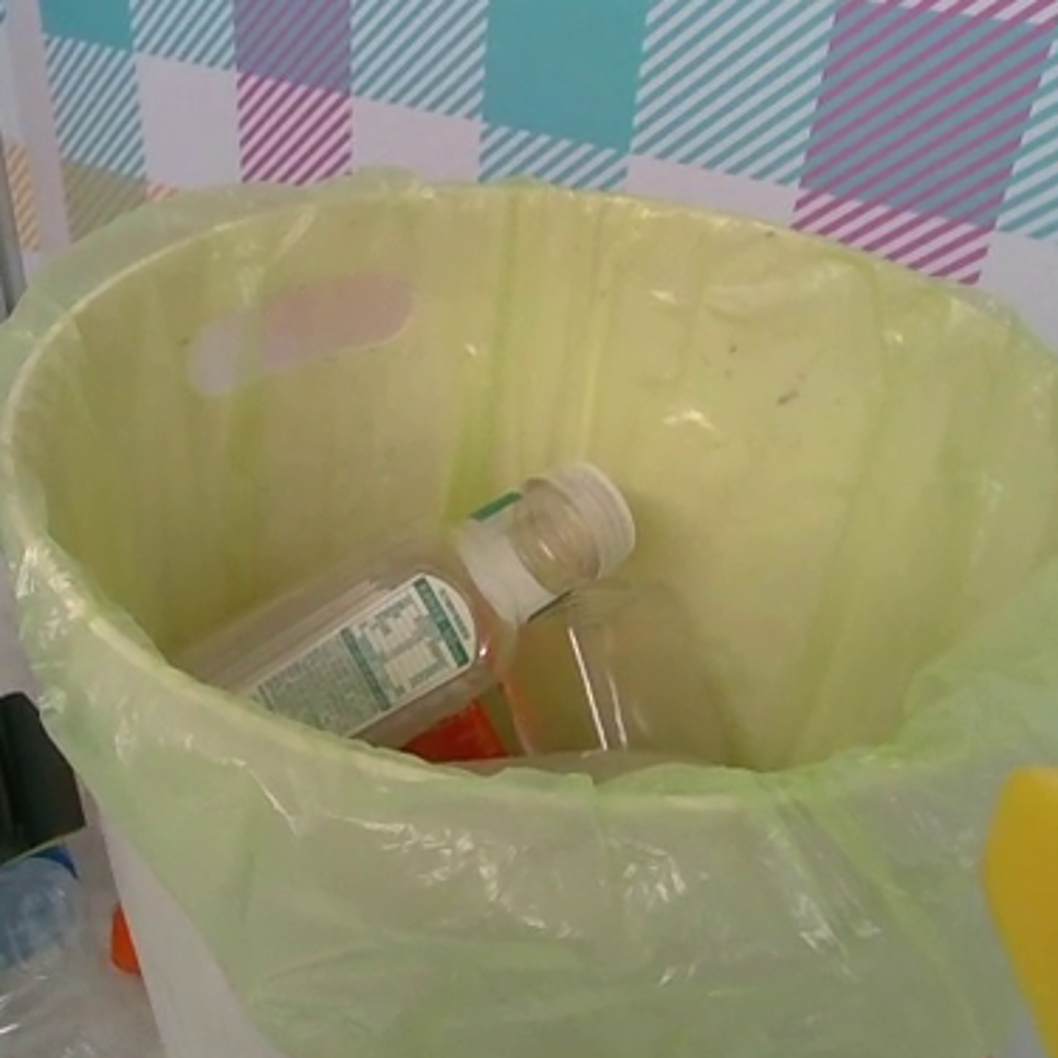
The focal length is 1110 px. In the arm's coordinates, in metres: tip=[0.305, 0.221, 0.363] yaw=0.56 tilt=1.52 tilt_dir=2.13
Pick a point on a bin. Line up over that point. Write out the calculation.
Bin: at (904, 517)
Going straight down, the gripper lands: below the picture
Gap right in the picture ≈ 0.151 m
Gap up in the picture ≈ 0.213 m
Picture right, in the arm's axes = (cos(yaw), sin(yaw)) = (cos(0.56), sin(0.56)) = (0.847, 0.531)
Picture up, in the arm's axes = (-sin(yaw), cos(yaw)) = (-0.531, 0.847)
Move = gap right · picture right + gap up · picture up = 0.151 · (0.847, 0.531) + 0.213 · (-0.531, 0.847) = (0.015, 0.261) m
Target = tip + move = (0.305, 0.221) + (0.015, 0.261) = (0.320, 0.482) m
Length of the move = √(0.015² + 0.261²) = 0.261 m
Lined up already (within 0.02 m)? 0.261 ≥ 0.02, so no
